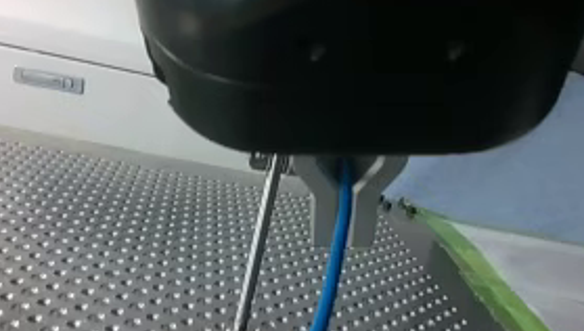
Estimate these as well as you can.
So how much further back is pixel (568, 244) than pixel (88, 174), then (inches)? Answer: approx. 7.2 inches
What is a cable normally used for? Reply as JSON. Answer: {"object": "cable", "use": "carrying power or signals"}
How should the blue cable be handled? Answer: Gently, without kinking or pulling hard.
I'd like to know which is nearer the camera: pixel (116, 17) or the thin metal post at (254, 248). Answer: the thin metal post at (254, 248)
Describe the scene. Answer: A large dark rounded object fills the top of the view, with a blue cable, a thin metal rod and a grey forked piece below it. Underneath is a grey surface covered in a regular pattern of small dots. A white panel with a small handle-like fitting is at the upper left, and a green strip and pale blue area are on the right.
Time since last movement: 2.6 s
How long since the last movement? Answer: It has been 2.6 s since the last movement.
